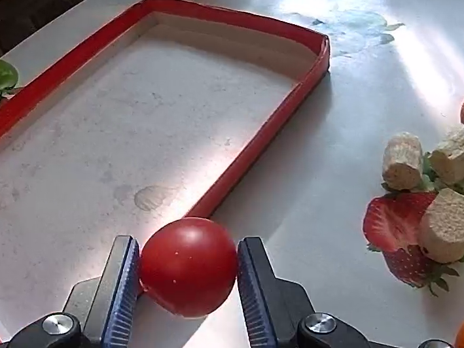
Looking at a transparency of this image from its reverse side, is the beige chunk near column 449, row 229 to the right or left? left
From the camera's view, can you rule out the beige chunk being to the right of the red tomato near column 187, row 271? no
